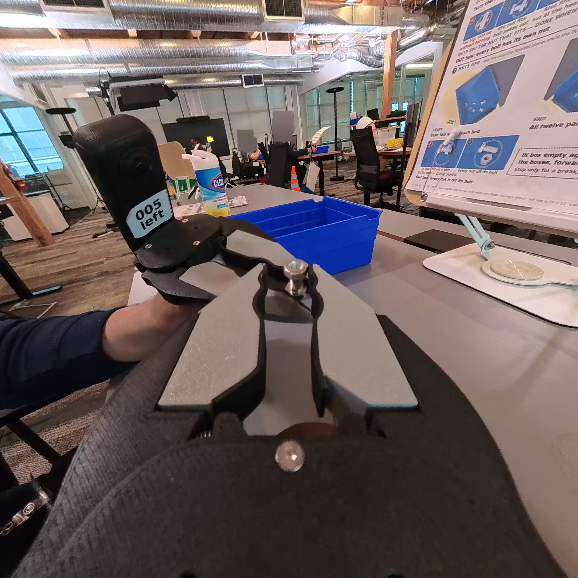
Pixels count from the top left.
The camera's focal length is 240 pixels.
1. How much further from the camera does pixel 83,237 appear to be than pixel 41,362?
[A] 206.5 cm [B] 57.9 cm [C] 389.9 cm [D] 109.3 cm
C
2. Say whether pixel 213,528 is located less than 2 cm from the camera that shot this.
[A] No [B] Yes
A
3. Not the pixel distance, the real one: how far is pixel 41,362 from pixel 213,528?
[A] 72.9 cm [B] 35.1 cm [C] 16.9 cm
B
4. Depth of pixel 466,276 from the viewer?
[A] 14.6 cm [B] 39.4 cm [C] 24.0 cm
B
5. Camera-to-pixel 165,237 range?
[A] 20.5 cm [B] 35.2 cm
A
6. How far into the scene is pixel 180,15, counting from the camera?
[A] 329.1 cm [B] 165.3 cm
A
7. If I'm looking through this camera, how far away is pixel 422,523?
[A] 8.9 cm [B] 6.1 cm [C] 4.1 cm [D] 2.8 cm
C
